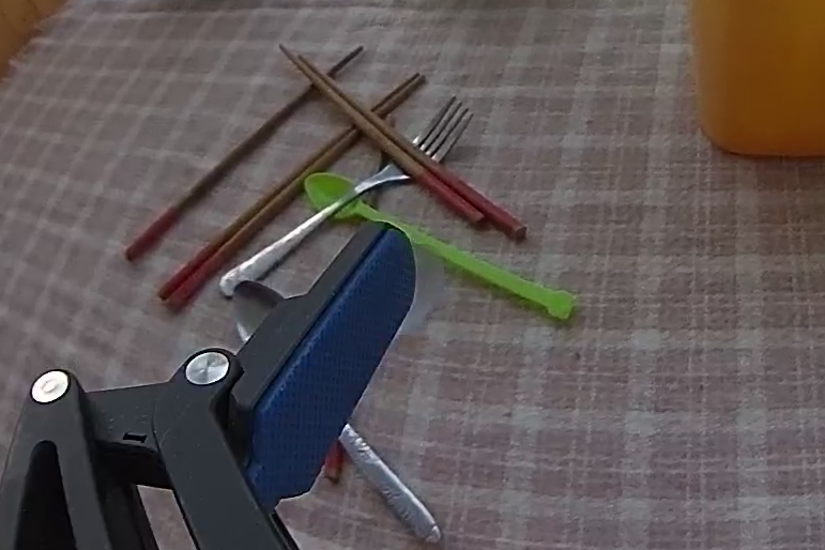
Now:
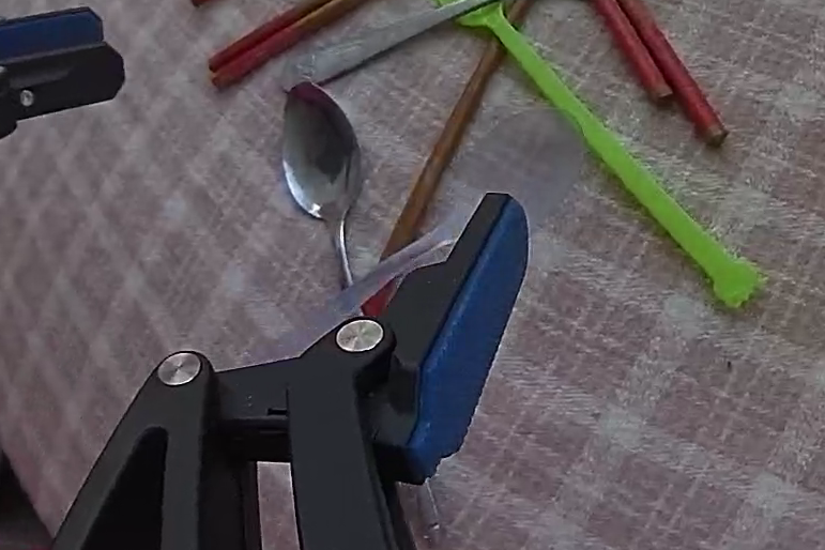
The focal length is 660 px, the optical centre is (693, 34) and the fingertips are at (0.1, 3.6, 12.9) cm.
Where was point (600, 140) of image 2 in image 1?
[451, 254]
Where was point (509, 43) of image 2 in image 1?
[374, 218]
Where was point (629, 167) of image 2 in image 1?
[474, 263]
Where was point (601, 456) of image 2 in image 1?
[522, 439]
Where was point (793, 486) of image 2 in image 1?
[650, 412]
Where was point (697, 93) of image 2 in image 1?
[499, 211]
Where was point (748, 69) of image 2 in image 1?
[526, 189]
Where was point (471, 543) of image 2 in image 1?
[463, 536]
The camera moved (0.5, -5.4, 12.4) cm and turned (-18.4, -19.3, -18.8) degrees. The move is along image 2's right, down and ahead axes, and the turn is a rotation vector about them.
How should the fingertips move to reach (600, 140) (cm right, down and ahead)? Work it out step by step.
Same point in image 1: (451, 254)
Lens distortion: too large to triangulate
Depth ≈ 20.6 cm
Right of the camera = (x - centre x) * depth / focal length = (600 - 693) * 20.6 / 660 = -2.9 cm
Down from the camera = (y - centre y) * depth / focal length = (140 - 34) * 20.6 / 660 = 3.3 cm
From the fingertips = (right, down, depth) - fingertips = (-2.9, 3.3, 20.6) - (0.1, 3.6, 12.9) = (-3.0, -0.3, 7.7) cm
Would closing now pinch that exact spot? no
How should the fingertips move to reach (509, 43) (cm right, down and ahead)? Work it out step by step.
Same point in image 1: (374, 218)
Lens distortion: too large to triangulate
Depth ≈ 22.7 cm
Right of the camera ≈ -6.5 cm
Down from the camera ≈ 0.3 cm
From the fingertips = (right, down, depth) - fingertips = (-6.5, 0.3, 22.7) - (0.1, 3.6, 12.9) = (-6.6, -3.3, 9.8) cm
Would closing now pinch that exact spot? no
